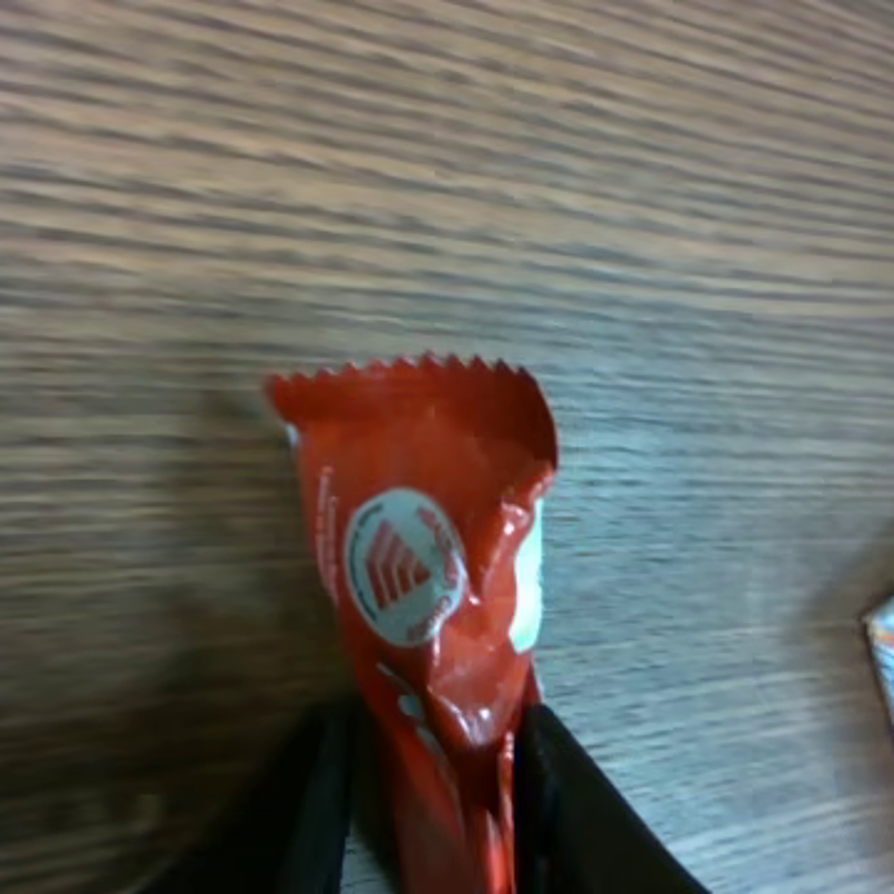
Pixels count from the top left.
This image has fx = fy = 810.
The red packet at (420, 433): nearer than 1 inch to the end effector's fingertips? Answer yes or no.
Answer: no
